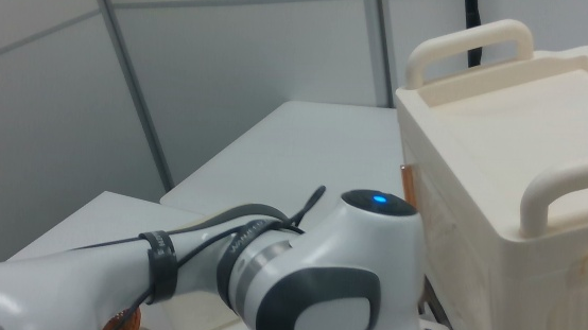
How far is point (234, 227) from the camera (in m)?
0.608
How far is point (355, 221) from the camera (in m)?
0.546
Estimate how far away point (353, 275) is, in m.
0.536
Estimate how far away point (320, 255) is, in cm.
53.5
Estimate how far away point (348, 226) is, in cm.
54.6
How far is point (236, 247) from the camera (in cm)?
58.5
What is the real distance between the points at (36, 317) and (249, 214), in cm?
24.3
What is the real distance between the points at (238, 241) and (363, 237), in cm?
11.7
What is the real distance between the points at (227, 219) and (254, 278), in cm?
10.1
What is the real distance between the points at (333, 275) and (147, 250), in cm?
16.9
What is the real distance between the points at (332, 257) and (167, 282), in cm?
15.9
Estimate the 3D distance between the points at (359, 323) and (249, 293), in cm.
9.5
